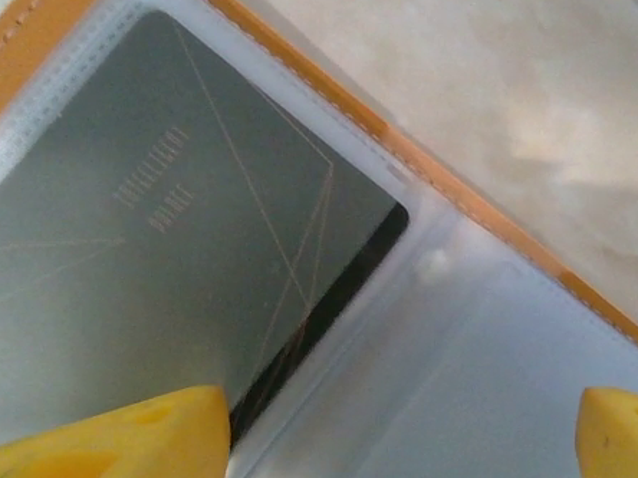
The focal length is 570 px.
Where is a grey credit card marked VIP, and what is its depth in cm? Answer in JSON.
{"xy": [176, 221], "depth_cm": 8.9}
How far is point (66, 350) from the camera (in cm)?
8.7
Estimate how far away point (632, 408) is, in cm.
8.1
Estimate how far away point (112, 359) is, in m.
0.089
